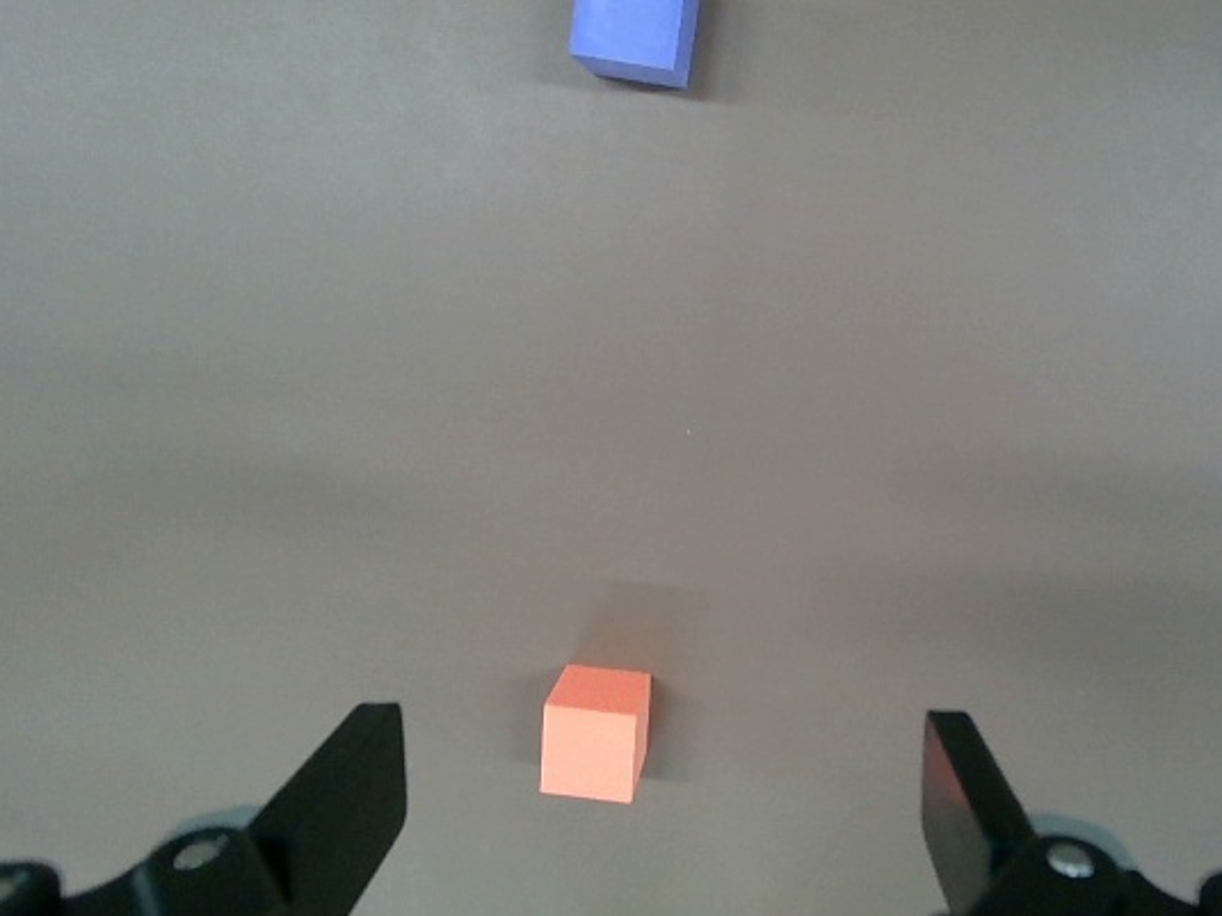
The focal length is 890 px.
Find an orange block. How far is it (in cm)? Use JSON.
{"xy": [595, 720], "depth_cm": 56.6}
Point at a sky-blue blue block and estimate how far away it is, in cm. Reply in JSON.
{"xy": [636, 14], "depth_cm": 48.0}
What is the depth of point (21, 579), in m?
0.635
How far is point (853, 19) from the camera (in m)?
0.533
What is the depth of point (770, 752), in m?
0.625
